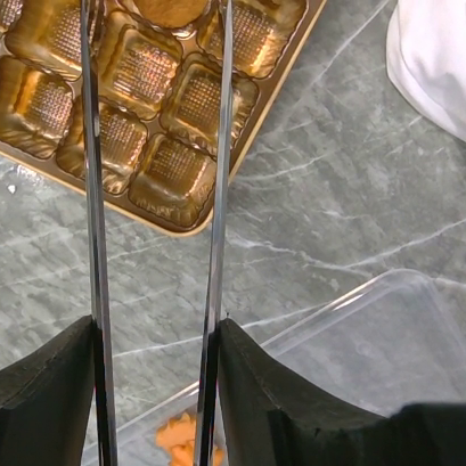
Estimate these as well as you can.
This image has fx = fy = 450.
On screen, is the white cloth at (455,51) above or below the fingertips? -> The white cloth at (455,51) appears above the fingertips in the picture.
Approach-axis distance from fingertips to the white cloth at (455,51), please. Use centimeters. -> About 16.2 cm along the axis.
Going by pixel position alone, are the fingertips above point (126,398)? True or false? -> True.
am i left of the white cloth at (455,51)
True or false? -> true
